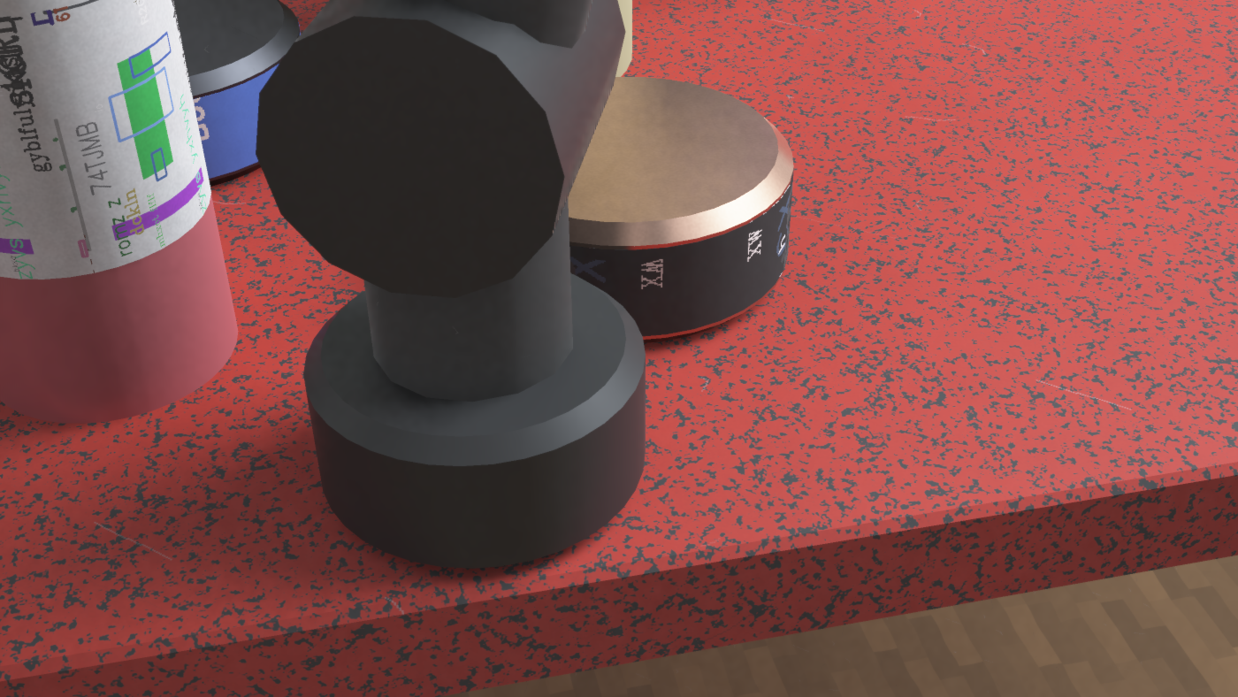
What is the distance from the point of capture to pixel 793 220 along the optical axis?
41.3 cm

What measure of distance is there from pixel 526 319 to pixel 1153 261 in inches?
7.64

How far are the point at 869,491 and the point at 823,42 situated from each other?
230 mm

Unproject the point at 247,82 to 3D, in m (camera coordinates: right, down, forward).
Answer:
(-0.105, -0.075, 0.418)

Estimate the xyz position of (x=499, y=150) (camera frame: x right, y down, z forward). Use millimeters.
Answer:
(-20, -33, 246)

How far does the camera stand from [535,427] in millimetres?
285

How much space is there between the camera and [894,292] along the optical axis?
0.38 meters

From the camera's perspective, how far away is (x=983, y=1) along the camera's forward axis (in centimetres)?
53.4

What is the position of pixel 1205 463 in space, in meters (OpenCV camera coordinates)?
(0.130, 0.026, 0.328)

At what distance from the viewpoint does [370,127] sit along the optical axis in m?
0.25

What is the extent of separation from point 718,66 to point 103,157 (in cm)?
23.7

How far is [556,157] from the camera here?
245 millimetres

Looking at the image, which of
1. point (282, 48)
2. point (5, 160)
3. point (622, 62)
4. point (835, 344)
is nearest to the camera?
point (5, 160)

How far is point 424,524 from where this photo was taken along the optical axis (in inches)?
11.51

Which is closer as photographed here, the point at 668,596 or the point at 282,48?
the point at 668,596

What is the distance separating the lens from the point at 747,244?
0.36m

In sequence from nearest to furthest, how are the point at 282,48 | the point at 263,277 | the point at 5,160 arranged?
the point at 5,160 < the point at 263,277 < the point at 282,48

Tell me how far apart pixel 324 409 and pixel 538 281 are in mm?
51

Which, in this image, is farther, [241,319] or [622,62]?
[622,62]

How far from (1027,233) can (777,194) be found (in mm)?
85

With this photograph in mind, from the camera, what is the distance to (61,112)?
29.9 cm

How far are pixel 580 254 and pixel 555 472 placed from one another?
0.07 metres
